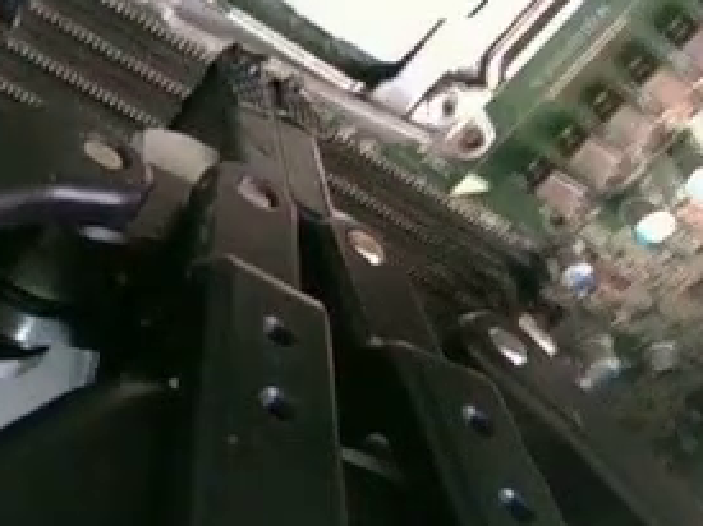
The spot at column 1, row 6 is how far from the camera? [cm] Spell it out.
Nineteen centimetres
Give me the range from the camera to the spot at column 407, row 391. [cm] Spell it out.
Ten centimetres
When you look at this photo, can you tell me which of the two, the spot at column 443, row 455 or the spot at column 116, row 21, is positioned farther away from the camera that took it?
The spot at column 116, row 21
